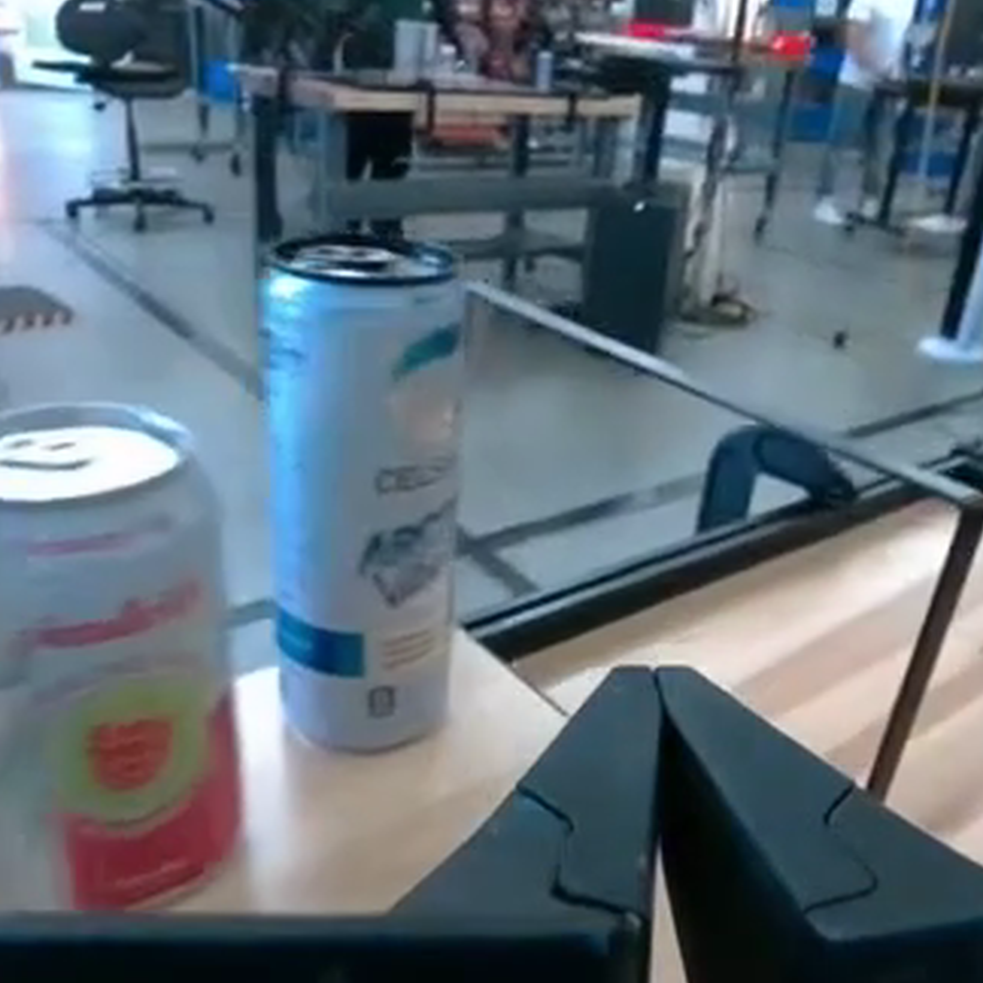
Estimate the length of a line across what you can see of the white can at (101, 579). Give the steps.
True size ≈ 12.8 cm
Endpoints: (48, 408), (196, 883)
Size in pixels = √((196 − 48)² + (883 − 408)²) = 498 px
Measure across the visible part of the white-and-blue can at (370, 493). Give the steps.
True size ≈ 5.3 cm
Endpoints: (271, 493), (456, 493)
Size in pixels = 456 − 271 = 185 px
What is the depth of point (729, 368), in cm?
372.8
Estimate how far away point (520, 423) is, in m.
3.14
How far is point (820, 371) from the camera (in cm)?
379.4
